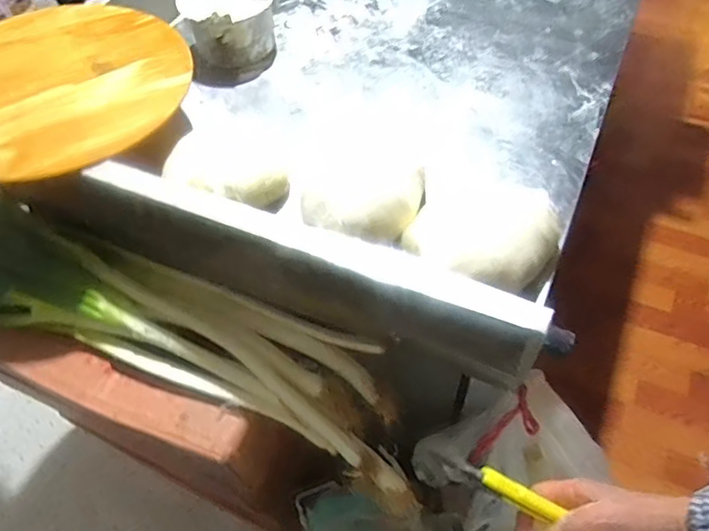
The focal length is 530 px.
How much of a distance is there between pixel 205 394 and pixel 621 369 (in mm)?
1170

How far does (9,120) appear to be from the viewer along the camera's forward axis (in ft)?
2.27

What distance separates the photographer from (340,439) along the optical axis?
2.108ft

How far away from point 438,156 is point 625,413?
979 millimetres

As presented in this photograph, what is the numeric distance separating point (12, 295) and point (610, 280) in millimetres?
1371

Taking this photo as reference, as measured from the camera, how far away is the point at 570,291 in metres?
1.44

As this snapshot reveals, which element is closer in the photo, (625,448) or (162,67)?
(162,67)

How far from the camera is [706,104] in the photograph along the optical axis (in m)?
1.99

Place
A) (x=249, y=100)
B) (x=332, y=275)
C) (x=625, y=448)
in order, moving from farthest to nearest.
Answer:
(x=625, y=448), (x=249, y=100), (x=332, y=275)

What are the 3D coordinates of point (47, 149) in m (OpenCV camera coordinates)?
(-0.373, -0.140, 0.669)

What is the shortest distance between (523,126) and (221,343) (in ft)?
1.74

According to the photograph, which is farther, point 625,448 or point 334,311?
point 625,448

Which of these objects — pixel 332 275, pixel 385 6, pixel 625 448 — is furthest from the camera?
pixel 625 448

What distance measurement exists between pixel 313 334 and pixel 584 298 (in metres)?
1.01

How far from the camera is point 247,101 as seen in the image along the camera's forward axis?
2.861ft

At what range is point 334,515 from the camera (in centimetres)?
80.6

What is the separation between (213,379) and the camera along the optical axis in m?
0.67

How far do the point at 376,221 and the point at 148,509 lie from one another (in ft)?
3.26

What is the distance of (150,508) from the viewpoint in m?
1.23

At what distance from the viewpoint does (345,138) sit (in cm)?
83.4

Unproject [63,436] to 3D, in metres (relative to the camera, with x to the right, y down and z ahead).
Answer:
(-0.743, 0.439, 1.368)

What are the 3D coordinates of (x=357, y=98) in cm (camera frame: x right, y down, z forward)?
(0.7, -26.4, 86.3)
